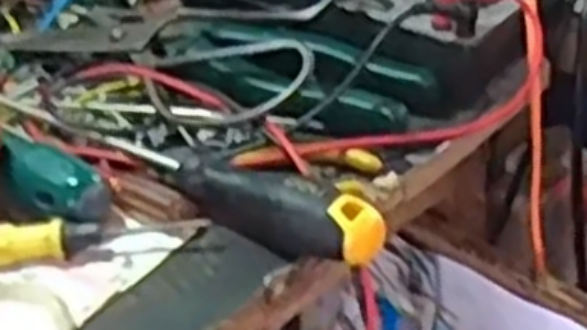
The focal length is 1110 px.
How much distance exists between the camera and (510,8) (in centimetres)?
53.5

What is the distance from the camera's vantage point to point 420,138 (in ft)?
1.684

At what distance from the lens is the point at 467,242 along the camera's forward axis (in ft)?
1.892

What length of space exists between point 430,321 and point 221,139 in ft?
0.510

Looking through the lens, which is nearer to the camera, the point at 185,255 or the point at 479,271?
the point at 185,255

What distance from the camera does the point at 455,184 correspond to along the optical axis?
0.595 m

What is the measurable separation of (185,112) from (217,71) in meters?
0.029

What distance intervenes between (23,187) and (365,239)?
15.1 centimetres

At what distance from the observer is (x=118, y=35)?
1.871 ft

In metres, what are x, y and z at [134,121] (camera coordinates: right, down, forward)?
(-0.077, -0.021, 0.543)

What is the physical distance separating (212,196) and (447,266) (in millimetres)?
165

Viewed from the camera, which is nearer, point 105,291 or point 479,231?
point 105,291

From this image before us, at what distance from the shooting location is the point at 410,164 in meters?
0.507

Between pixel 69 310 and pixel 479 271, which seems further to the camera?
pixel 479 271

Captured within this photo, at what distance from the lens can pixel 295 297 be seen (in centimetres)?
52.5

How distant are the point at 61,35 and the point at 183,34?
7.3 centimetres

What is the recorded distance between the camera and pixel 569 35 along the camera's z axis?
58.8 centimetres

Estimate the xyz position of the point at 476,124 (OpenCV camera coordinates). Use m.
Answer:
(0.088, -0.019, 0.529)

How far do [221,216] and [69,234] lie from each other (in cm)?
6.2

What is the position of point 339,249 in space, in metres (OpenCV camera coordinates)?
(0.018, 0.033, 0.433)

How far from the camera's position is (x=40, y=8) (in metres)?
0.654
